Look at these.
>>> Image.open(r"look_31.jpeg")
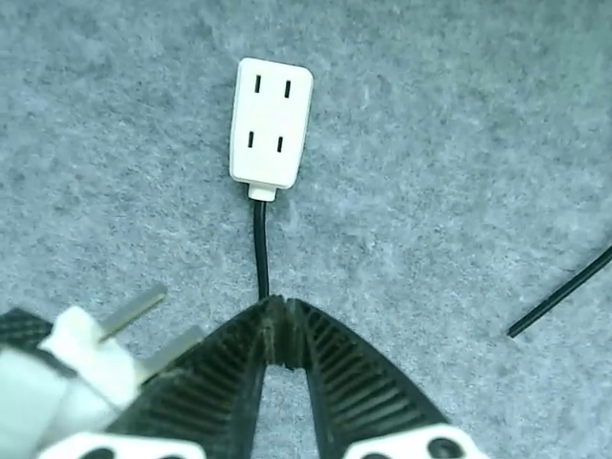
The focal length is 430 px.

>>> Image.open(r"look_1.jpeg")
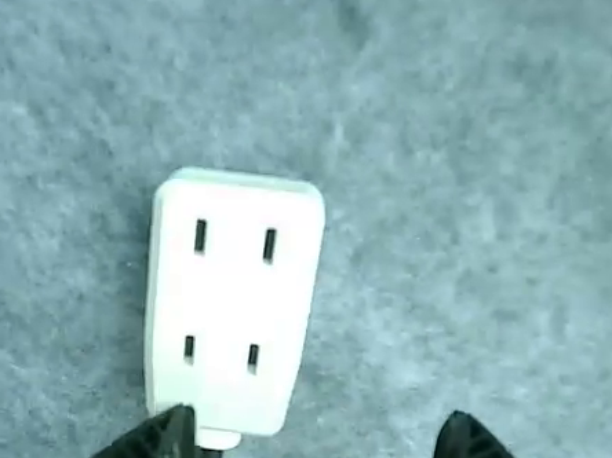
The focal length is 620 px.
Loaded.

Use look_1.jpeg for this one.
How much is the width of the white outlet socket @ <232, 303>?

My estimate is 30 millimetres.

